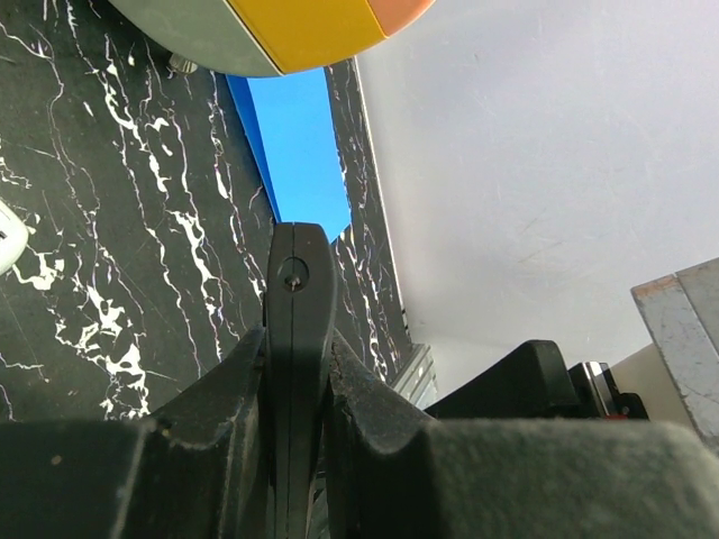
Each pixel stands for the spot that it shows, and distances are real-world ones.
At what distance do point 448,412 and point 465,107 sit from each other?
62.5 centimetres

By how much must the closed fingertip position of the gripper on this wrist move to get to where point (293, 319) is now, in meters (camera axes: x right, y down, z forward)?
(0.006, -0.009, -0.052)

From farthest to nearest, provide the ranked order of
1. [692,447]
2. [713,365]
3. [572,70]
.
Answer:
[572,70]
[713,365]
[692,447]

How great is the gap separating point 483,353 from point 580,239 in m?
0.238

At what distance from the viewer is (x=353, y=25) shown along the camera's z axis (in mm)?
310

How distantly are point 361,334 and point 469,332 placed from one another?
253mm

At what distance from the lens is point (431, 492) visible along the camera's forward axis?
0.108ft

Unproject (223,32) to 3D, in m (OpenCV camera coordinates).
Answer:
(-0.091, -0.158, 0.315)

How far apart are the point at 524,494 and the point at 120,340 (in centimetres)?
33.3

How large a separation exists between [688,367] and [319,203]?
48.0 centimetres

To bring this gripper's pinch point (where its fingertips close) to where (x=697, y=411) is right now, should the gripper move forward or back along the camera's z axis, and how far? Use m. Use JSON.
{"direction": "back", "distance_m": 0.046}

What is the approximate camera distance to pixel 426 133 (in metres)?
0.757

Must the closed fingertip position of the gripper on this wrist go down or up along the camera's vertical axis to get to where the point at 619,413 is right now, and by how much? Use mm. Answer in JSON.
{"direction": "down", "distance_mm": 25}

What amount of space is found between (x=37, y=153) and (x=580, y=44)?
63.6 cm

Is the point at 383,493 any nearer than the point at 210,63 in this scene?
Yes

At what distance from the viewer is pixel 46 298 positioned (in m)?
0.270

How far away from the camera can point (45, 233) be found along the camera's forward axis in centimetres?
27.2

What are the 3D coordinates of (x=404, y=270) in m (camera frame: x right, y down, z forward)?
(0.075, 0.001, 0.842)

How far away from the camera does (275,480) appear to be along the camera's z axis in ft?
0.359

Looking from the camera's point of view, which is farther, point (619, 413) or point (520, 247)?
point (520, 247)

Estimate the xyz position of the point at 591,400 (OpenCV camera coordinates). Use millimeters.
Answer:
(71, 41, 158)

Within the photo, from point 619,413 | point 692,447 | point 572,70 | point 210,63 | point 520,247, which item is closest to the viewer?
point 692,447

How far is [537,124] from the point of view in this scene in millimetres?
691

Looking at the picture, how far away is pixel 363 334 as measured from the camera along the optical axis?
2.158 ft

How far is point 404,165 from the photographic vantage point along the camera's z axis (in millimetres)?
786

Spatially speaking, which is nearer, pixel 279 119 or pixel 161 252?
pixel 161 252

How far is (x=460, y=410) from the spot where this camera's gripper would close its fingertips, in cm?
6.9
